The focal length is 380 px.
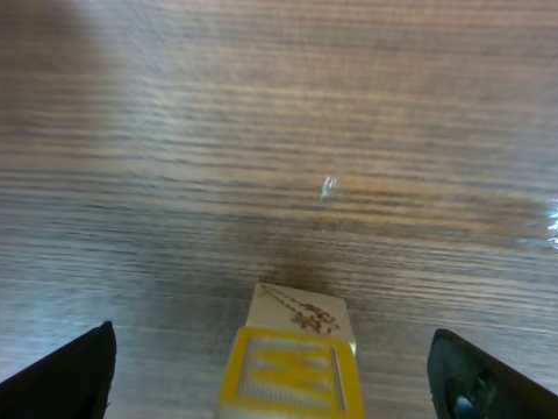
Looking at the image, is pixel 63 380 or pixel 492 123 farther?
pixel 492 123

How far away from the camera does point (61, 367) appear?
0.233 feet

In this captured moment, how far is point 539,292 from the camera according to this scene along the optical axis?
126 mm

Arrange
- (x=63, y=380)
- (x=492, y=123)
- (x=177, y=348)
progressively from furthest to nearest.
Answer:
(x=177, y=348) → (x=492, y=123) → (x=63, y=380)

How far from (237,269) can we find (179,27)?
0.261 ft

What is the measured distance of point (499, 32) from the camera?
109mm

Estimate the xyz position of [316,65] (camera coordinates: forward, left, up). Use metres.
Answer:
(0.114, -0.011, 0.043)

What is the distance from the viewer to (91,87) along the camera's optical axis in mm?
119

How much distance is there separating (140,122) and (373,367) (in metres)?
0.116

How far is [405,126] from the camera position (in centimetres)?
11.7

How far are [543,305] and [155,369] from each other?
13.8 cm

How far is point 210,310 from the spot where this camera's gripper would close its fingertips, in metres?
0.045

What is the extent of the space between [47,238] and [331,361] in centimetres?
10.7

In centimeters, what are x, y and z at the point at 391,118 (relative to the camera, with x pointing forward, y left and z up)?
(11.6, -3.4, 2.8)

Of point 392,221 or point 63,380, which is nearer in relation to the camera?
point 63,380

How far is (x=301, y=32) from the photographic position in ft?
0.369

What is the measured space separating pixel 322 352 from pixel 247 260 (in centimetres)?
4.6

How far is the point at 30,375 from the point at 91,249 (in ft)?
0.232

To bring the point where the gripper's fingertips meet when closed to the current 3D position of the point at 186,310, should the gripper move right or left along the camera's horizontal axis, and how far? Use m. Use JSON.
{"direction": "left", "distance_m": 0.031}

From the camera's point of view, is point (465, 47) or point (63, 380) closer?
point (63, 380)

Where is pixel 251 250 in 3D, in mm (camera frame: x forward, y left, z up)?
(128, 9, -14)

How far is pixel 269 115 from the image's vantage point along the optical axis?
0.118m

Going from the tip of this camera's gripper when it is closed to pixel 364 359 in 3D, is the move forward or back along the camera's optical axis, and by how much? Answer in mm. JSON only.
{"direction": "forward", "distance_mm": 40}

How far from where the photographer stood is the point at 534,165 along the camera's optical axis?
11.7 cm

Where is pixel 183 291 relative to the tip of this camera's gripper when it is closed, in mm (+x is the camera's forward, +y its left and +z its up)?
(38, 32, 6)

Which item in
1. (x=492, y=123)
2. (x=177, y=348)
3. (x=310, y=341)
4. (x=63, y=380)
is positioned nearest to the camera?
(x=63, y=380)

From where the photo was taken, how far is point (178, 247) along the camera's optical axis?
0.129m
